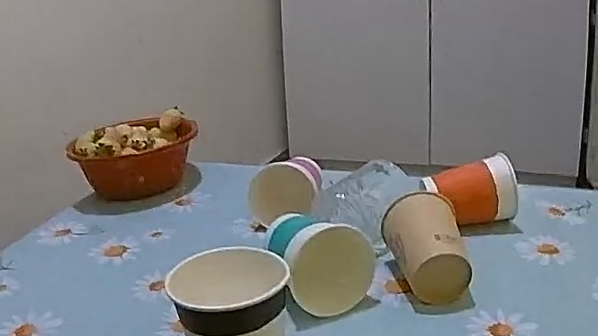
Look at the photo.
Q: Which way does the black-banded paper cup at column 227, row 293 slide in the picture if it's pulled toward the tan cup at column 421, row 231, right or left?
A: right
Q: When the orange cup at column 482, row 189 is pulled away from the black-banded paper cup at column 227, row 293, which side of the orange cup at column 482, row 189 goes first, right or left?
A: right
